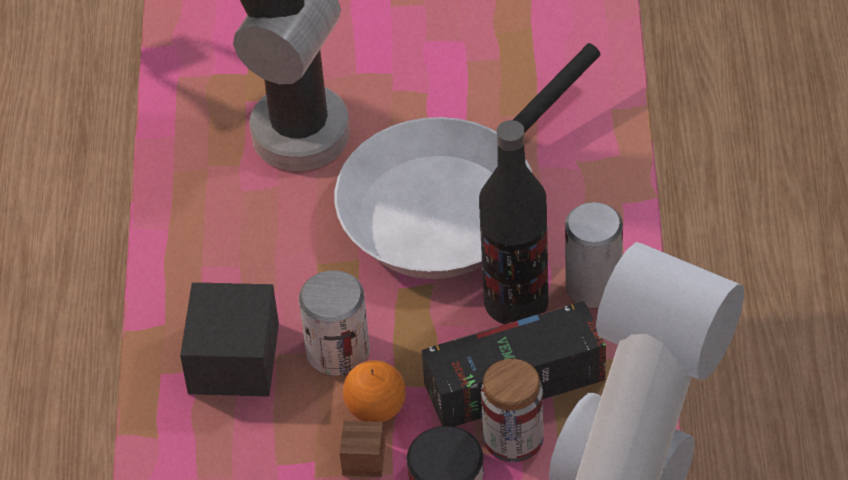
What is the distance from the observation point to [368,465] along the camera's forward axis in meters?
2.972

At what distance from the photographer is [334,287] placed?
302.2cm

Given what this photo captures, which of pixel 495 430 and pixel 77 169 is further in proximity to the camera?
pixel 77 169

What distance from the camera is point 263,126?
3281 millimetres

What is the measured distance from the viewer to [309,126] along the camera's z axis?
10.678 feet

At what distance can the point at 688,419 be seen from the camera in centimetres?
389.1

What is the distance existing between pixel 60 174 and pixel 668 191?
37.85 inches

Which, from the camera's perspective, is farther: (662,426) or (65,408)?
(65,408)

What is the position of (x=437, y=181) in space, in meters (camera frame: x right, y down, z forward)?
(0.016, -0.071, 3.253)

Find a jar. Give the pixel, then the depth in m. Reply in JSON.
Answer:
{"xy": [512, 410], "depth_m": 2.913}

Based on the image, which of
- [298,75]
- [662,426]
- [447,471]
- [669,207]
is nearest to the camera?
[662,426]

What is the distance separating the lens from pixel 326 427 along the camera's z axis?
3035mm

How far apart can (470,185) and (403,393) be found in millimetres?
345

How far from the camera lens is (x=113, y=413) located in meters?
3.947

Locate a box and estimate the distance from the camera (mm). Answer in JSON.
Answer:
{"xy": [529, 340], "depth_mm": 3015}

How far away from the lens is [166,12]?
11.354ft

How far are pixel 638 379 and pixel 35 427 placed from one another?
1.497m

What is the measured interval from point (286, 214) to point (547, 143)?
0.334 meters

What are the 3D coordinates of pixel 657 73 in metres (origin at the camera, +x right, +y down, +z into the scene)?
(0.377, -0.269, 4.323)
